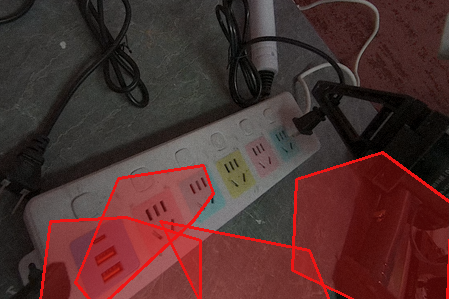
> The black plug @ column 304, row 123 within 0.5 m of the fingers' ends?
yes
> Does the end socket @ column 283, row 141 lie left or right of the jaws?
right
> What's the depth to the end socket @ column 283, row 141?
0.301 m
